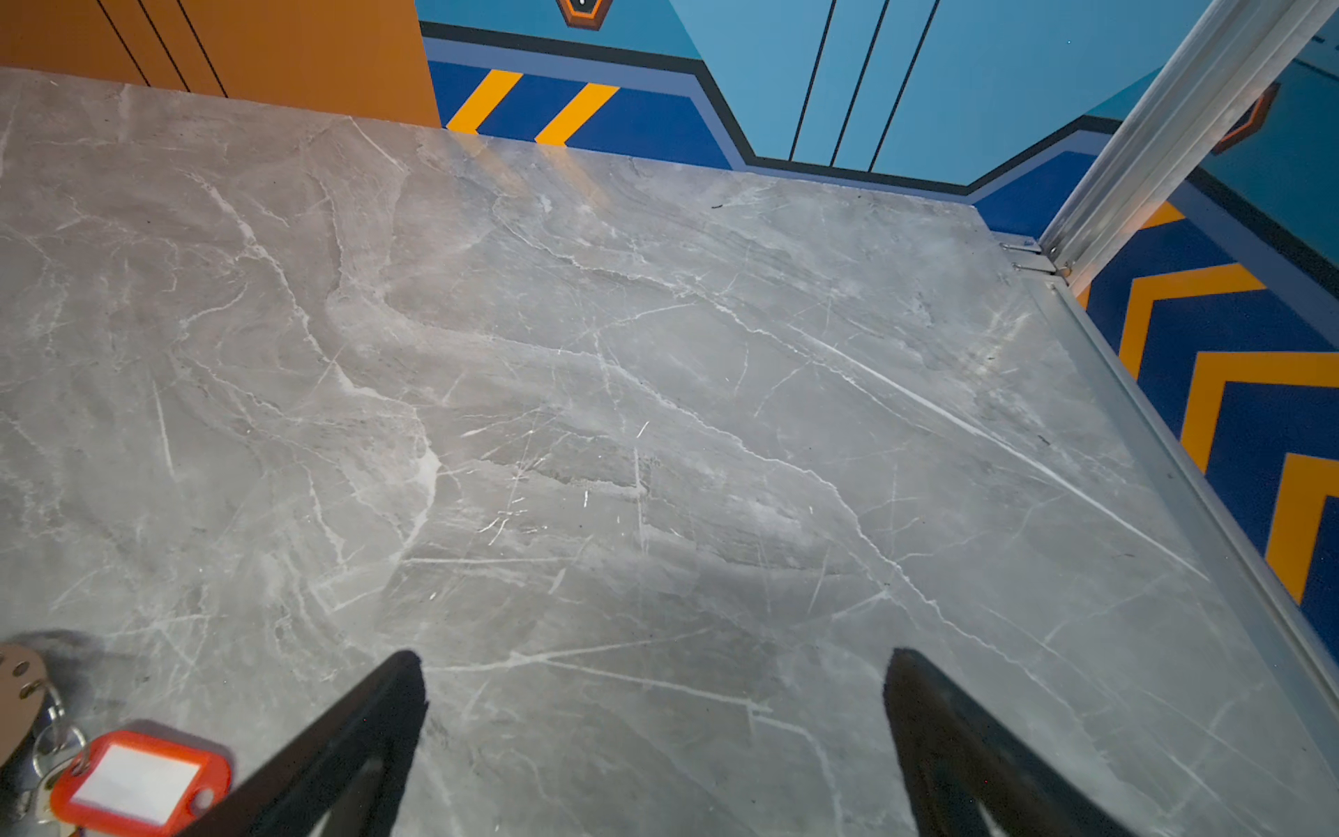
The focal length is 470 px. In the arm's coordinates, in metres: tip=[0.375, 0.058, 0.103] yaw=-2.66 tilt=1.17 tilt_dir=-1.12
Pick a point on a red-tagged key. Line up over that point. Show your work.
Red-tagged key: at (141, 783)
Where the gripper would land: (628, 741)
Error right in the image ≈ -0.153 m
Error up in the image ≈ -0.012 m
Image right, in the arm's axes = (cos(yaw), sin(yaw)) = (cos(-2.66), sin(-2.66)) = (-0.886, -0.463)
Image up, in the arm's axes = (-sin(yaw), cos(yaw)) = (0.463, -0.886)
Move = error right * image right + error up * image up = -0.153 * (-0.886, -0.463) + (-0.012) * (0.463, -0.886) = (0.130, 0.081) m
New position = tip + move = (0.375, 0.058) + (0.130, 0.081) = (0.505, 0.139) m
Length of the move = sqrt(0.130^2 + 0.081^2) = 0.153 m
Lined up before the move (within 0.02 m)? 0.153 >= 0.02, so no
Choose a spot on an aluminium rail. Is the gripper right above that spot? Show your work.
Aluminium rail: at (1174, 464)
Where the gripper would land: (628, 741)
Error right in the image ≈ 0.318 m
Error up in the image ≈ 0.129 m
Image right, in the arm's axes = (cos(yaw), sin(yaw)) = (cos(-2.66), sin(-2.66)) = (-0.886, -0.463)
Image up, in the arm's axes = (-sin(yaw), cos(yaw)) = (0.463, -0.886)
Move = error right * image right + error up * image up = 0.318 * (-0.886, -0.463) + 0.129 * (0.463, -0.886) = (-0.222, -0.262) m
New position = tip + move = (0.375, 0.058) + (-0.222, -0.262) = (0.153, -0.204) m
Length of the move = sqrt((-0.222)^2 + (-0.262)^2) = 0.343 m
Lined up (within 0.02 m)? 0.343 >= 0.02, so no
